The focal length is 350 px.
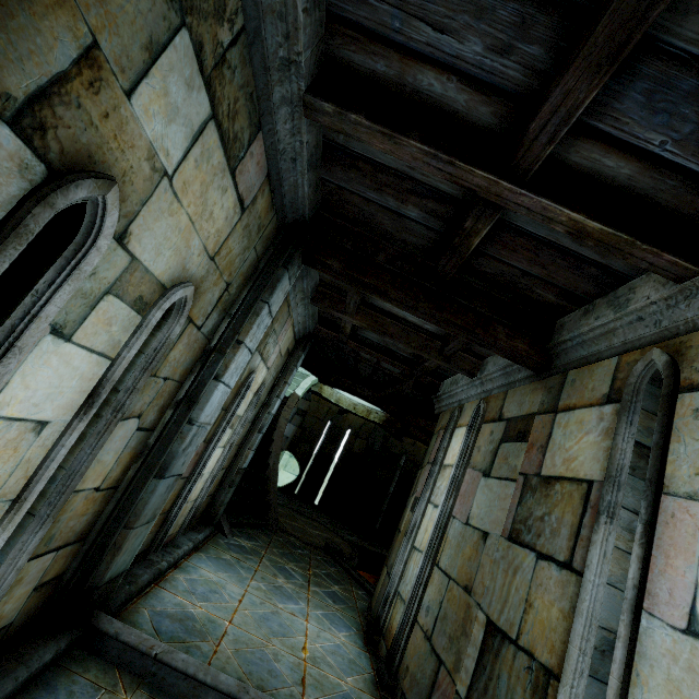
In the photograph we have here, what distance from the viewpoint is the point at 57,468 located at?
2.07 metres

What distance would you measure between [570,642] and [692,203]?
2821mm

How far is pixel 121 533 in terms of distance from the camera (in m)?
2.86

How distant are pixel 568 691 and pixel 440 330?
3.92m

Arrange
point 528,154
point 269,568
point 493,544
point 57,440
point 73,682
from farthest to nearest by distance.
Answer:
point 269,568, point 493,544, point 73,682, point 528,154, point 57,440

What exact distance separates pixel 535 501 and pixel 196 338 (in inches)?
128

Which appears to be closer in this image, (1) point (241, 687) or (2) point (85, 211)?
(2) point (85, 211)

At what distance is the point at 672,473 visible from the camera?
2.06 metres

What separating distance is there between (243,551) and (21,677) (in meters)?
4.35

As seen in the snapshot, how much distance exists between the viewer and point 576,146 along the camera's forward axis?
2191 mm

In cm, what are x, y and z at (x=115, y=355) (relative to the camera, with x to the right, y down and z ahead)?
(-135, 3, 202)

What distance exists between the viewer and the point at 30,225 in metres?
1.21

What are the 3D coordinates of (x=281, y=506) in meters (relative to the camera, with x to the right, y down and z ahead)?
(-2.26, 5.19, 11.56)

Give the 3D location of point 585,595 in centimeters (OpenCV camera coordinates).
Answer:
(147, 154, 218)

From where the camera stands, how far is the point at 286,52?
81.4 inches

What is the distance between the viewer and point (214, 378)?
327 centimetres

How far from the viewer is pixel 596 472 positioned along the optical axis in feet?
8.51

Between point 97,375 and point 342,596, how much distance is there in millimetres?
6265

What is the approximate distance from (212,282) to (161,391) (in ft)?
3.08

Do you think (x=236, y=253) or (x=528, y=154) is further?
(x=236, y=253)

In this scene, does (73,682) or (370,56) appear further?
(73,682)

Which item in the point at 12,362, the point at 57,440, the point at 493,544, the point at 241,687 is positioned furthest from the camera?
the point at 493,544

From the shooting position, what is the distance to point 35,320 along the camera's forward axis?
139cm
